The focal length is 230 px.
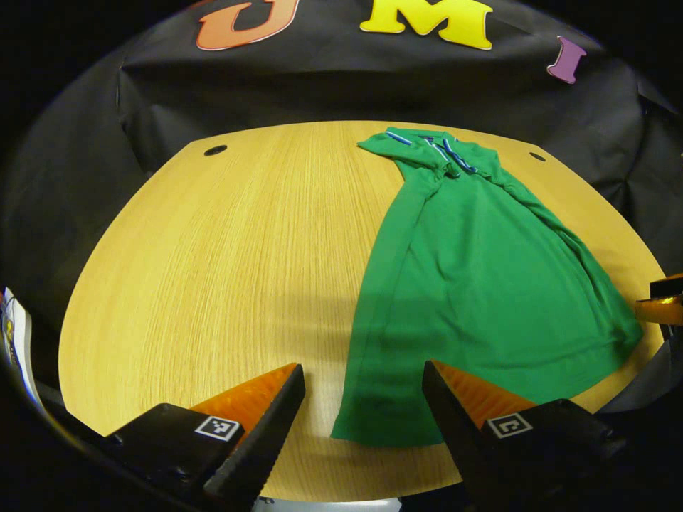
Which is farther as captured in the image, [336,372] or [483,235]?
[483,235]

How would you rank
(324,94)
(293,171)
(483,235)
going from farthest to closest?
1. (324,94)
2. (293,171)
3. (483,235)

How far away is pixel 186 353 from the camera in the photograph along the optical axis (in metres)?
0.15

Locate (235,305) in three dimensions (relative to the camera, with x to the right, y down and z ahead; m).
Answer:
(-0.093, 0.048, 0.180)

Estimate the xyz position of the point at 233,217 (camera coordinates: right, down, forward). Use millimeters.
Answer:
(-131, -52, 249)

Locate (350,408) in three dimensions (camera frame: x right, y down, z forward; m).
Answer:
(0.003, 0.118, 0.123)

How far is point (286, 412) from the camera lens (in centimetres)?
8.7

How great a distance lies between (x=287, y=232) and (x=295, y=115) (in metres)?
0.46

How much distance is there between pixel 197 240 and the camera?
228 millimetres

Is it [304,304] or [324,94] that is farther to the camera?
[324,94]

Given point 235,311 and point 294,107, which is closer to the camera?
point 235,311

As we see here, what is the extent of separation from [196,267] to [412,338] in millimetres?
218

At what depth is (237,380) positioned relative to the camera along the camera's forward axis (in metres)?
0.14

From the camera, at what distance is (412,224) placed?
0.732ft

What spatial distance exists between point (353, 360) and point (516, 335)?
141mm

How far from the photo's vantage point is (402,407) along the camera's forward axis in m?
0.12

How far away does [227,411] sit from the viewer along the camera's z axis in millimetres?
68

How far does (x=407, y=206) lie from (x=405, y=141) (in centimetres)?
20.4

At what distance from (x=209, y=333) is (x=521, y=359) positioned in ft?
0.87

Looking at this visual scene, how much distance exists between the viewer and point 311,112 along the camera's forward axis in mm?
479

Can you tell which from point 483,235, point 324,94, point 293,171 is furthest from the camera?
point 324,94

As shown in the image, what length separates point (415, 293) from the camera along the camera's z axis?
0.584 ft

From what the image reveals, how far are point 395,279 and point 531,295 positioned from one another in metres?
0.14
